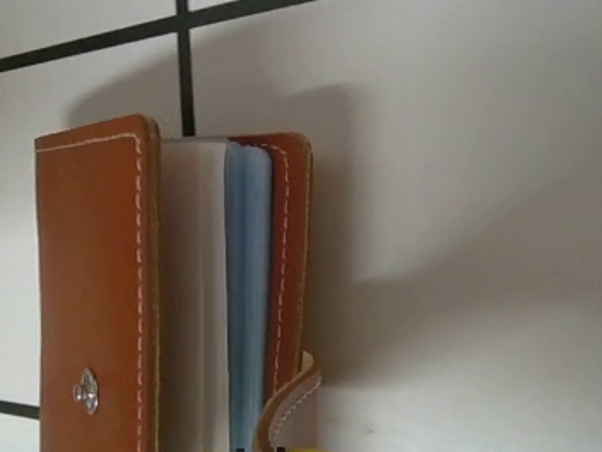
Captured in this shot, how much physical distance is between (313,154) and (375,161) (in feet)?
0.04

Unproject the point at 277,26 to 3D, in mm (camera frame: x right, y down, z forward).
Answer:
(-5, -43, 146)

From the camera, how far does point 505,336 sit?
12.8cm

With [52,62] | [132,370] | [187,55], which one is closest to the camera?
[132,370]

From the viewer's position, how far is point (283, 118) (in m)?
0.15

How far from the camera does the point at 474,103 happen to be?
5.05 inches

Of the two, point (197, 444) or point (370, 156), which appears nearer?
point (197, 444)

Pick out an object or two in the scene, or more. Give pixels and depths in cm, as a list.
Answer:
- card holder (98, 321): 12.3 cm

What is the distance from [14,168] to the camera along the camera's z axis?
18.7cm

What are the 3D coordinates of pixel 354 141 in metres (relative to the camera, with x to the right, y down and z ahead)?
(0.011, -0.017, 0.139)

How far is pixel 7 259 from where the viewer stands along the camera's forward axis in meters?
0.19

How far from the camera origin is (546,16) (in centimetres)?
12.2

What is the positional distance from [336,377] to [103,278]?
54 millimetres

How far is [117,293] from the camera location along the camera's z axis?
116mm

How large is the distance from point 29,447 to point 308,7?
0.14 meters

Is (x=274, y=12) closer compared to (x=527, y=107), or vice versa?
(x=527, y=107)

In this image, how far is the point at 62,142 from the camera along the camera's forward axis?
0.14m
